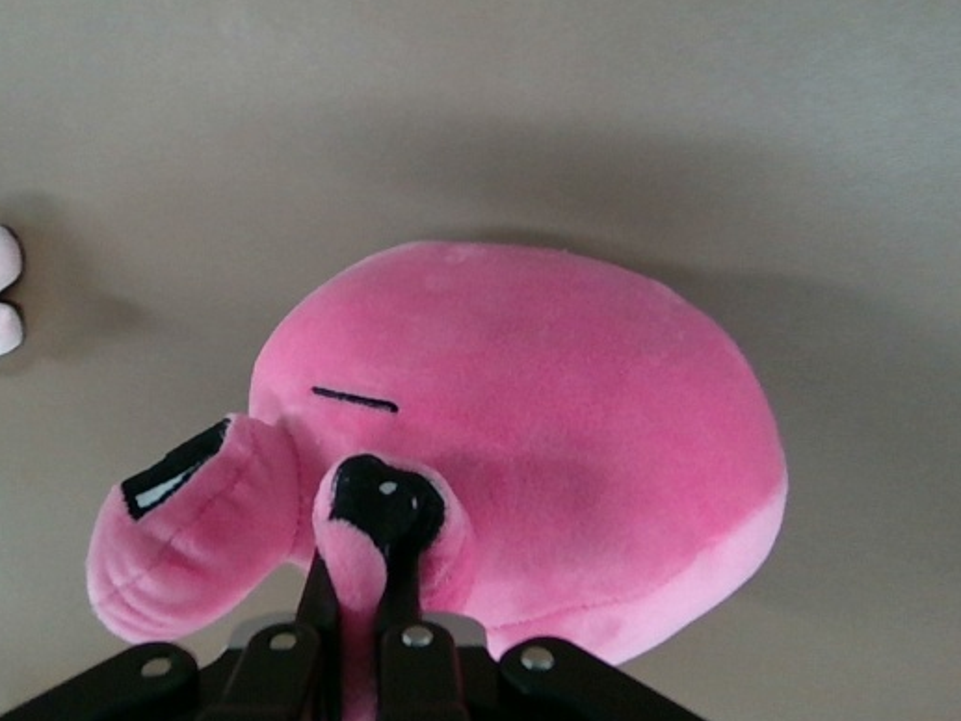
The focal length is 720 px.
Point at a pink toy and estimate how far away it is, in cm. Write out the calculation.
Pixel: (586, 422)
Endpoints: (96, 612), (747, 362)
Apparent span = √((747 - 96)² + (612 - 362)²) = 697 px
Physical span ≈ 19.6 cm
Depth = focal length · physical span / apparent span = 720 · 19.6 / 697 = 20.2 cm
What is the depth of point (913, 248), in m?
0.287
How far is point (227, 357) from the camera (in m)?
0.450
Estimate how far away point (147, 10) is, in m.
0.416
